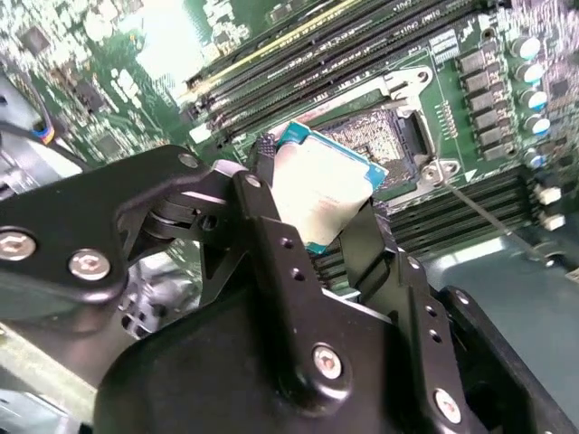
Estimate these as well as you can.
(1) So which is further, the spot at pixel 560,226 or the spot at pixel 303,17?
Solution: The spot at pixel 560,226.
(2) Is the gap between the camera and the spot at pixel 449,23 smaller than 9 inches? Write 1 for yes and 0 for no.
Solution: 1
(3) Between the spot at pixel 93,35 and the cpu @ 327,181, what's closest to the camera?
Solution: The cpu @ 327,181.
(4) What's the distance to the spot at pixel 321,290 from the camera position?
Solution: 3.1 inches.
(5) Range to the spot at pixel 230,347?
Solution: 2.5 inches.
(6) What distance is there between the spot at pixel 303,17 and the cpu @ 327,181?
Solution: 3.1 inches.
